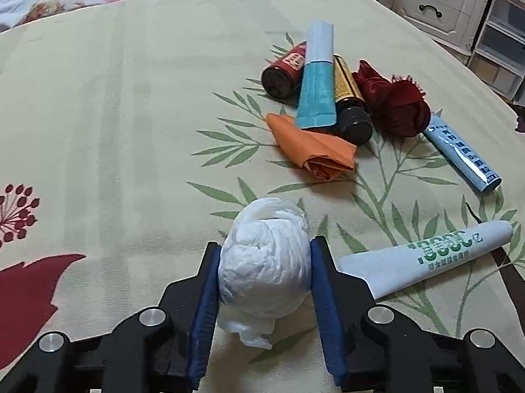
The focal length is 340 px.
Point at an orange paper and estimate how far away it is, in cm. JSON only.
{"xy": [314, 150], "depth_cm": 16.3}
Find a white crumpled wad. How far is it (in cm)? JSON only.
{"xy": [265, 272], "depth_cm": 9.8}
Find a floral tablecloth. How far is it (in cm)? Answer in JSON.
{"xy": [66, 139], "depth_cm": 18.6}
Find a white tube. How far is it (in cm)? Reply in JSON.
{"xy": [428, 256], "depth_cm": 13.6}
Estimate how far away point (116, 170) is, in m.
0.172
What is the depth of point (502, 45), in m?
1.335
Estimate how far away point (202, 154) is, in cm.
18.4
